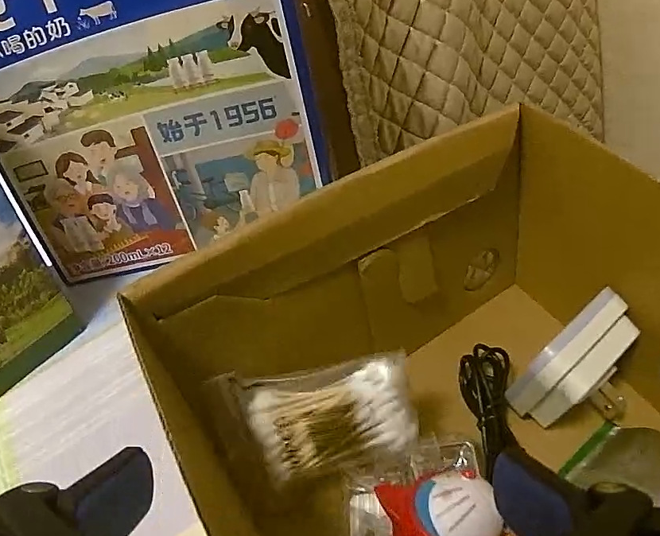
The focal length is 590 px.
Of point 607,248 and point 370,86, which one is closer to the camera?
point 607,248

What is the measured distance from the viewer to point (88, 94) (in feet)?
1.09

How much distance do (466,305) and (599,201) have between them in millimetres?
111

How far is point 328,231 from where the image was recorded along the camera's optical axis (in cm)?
25.1

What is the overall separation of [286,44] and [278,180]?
3.76 inches

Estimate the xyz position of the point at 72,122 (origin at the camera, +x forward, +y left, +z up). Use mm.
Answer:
(345, 163, 95)

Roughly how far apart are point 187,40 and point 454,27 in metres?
0.29

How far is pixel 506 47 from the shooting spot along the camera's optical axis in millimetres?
577

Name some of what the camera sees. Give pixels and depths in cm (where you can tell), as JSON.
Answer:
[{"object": "upright blue carton", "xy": [119, 69], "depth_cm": 32.6}, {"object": "counter", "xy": [40, 419], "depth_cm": 34.5}, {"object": "coiled black cable", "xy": [489, 387]}, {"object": "open cardboard box", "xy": [533, 188], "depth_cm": 29.7}]

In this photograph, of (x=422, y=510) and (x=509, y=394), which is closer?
(x=422, y=510)

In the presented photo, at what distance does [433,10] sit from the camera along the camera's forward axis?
19.56 inches

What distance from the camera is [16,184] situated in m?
0.37

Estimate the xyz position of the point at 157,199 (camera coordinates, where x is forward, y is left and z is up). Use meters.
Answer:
(0.392, 0.118, 0.048)

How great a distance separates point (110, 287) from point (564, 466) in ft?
1.10

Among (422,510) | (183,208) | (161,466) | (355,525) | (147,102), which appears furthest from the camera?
(183,208)

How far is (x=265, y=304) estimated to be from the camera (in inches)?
10.19

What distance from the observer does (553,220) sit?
0.29 metres

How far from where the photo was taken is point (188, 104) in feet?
1.14
